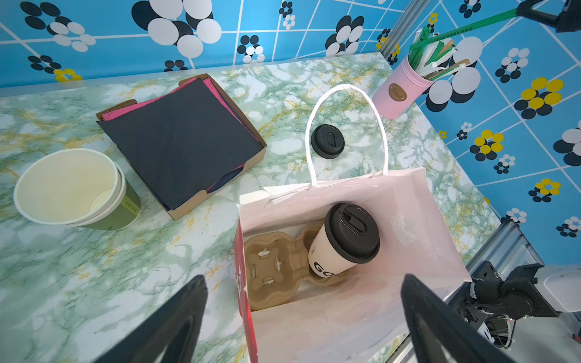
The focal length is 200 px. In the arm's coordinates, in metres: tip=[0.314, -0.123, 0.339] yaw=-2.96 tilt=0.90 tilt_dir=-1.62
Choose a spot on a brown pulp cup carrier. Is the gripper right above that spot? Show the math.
Brown pulp cup carrier: at (266, 270)
Where the gripper would land: (254, 269)
Gap right in the image ≈ 0.020 m
Gap up in the image ≈ -0.002 m
Image right, in the arm's axes = (cos(yaw), sin(yaw)) = (cos(-2.96), sin(-2.96)) = (-0.984, -0.181)
Image up, in the arm's axes = (-sin(yaw), cos(yaw)) = (0.181, -0.984)
Move = gap right × image right + gap up × image up = 0.020 × (-0.984, -0.181) + (-0.002) × (0.181, -0.984) = (-0.020, -0.002) m
Goal = tip + move = (0.314, -0.123) + (-0.020, -0.002) = (0.294, -0.125) m
Length of the move = √((-0.020)² + (-0.002)²) = 0.02010 m
Lined up (within 0.02 m)? 0.02010 ≥ 0.02, so no
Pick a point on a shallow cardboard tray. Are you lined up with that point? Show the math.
Shallow cardboard tray: at (192, 203)
Where the gripper would land: (254, 269)
Gap right in the image ≈ -0.115 m
Gap up in the image ≈ 0.101 m
Image right, in the arm's axes = (cos(yaw), sin(yaw)) = (cos(-2.96), sin(-2.96)) = (-0.984, -0.181)
Image up, in the arm's axes = (-sin(yaw), cos(yaw)) = (0.181, -0.984)
Move = gap right × image right + gap up × image up = -0.115 × (-0.984, -0.181) + 0.101 × (0.181, -0.984) = (0.131, -0.079) m
Goal = tip + move = (0.314, -0.123) + (0.131, -0.079) = (0.445, -0.202) m
Length of the move = √(0.131² + (-0.079)²) = 0.153 m
Lined up (within 0.02 m)? 0.153 ≥ 0.02, so no
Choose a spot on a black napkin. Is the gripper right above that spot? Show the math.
Black napkin: at (182, 142)
Where the gripper would land: (254, 269)
Gap right in the image ≈ -0.147 m
Gap up in the image ≈ 0.204 m
Image right, in the arm's axes = (cos(yaw), sin(yaw)) = (cos(-2.96), sin(-2.96)) = (-0.984, -0.181)
Image up, in the arm's axes = (-sin(yaw), cos(yaw)) = (0.181, -0.984)
Move = gap right × image right + gap up × image up = -0.147 × (-0.984, -0.181) + 0.204 × (0.181, -0.984) = (0.182, -0.174) m
Goal = tip + move = (0.314, -0.123) + (0.182, -0.174) = (0.496, -0.297) m
Length of the move = √(0.182² + (-0.174)²) = 0.252 m
Lined up (within 0.02 m)? 0.252 ≥ 0.02, so no
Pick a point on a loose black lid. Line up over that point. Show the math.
Loose black lid: at (327, 142)
Where the gripper would land: (254, 269)
Gap right in the image ≈ 0.153 m
Gap up in the image ≈ 0.259 m
Image right, in the arm's axes = (cos(yaw), sin(yaw)) = (cos(-2.96), sin(-2.96)) = (-0.984, -0.181)
Image up, in the arm's axes = (-sin(yaw), cos(yaw)) = (0.181, -0.984)
Move = gap right × image right + gap up × image up = 0.153 × (-0.984, -0.181) + 0.259 × (0.181, -0.984) = (-0.104, -0.283) m
Goal = tip + move = (0.314, -0.123) + (-0.104, -0.283) = (0.210, -0.406) m
Length of the move = √((-0.104)² + (-0.283)²) = 0.302 m
Already lined up (within 0.02 m)? 0.302 ≥ 0.02, so no
